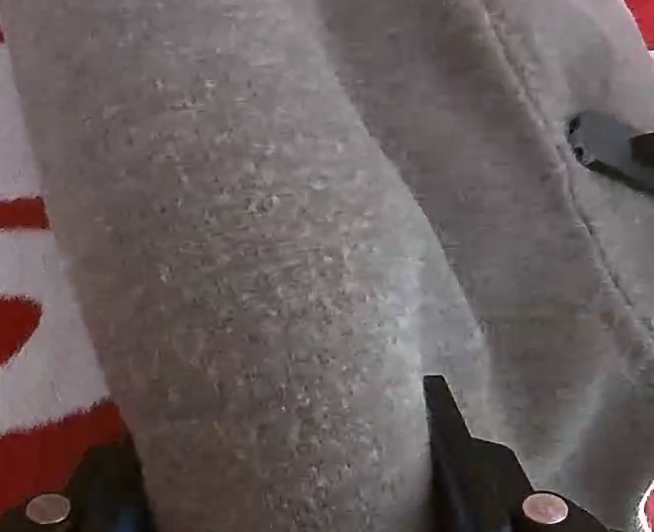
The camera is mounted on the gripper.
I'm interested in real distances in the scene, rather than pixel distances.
Point (543, 26) from point (87, 178), distance?
15.2 centimeters
How far does point (68, 21) sit from point (523, 325)?
12.5 centimeters
How much distance separates the camera from point (122, 256)?
9.4 centimeters
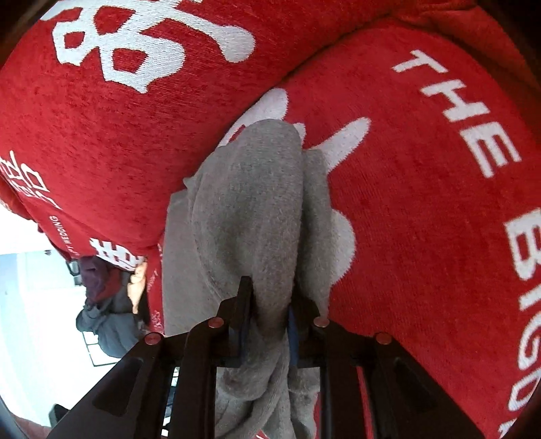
Point (304, 405) from point (419, 227), distance?
13.0 centimeters
How far does point (378, 198) sit from point (423, 242)?
3.4 centimeters
How much distance separates the camera from point (304, 405)?
10.1 centimeters
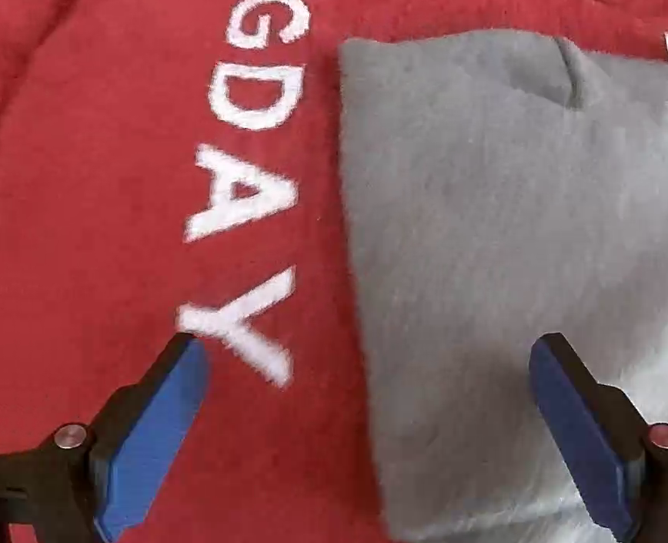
Point (208, 151) from point (238, 330), distance?
6.0 centimeters
How far does point (649, 15) sit from point (266, 245)?
22.9 centimeters
How much distance separates the camera from point (125, 509)?
7.4 centimeters
